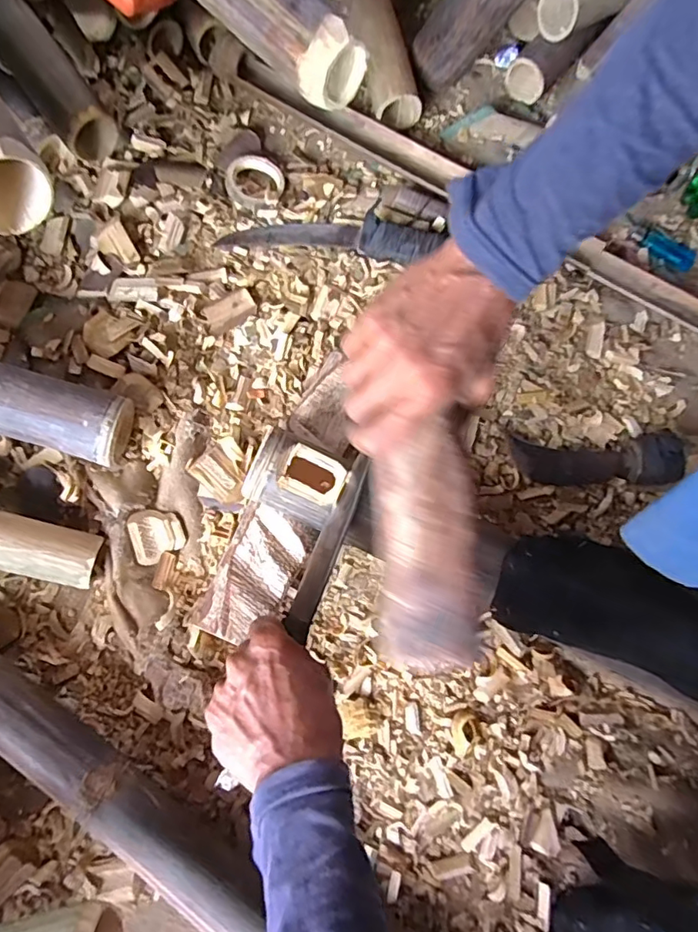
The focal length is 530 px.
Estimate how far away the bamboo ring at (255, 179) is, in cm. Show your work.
Endpoints: (224, 183), (286, 183)
Physical span ≈ 7.8 cm
Span in the image = 286 - 224 = 62 px
Depth = focal length × physical span / span in the image = 530 × 7.8 / 62 = 66.7 cm
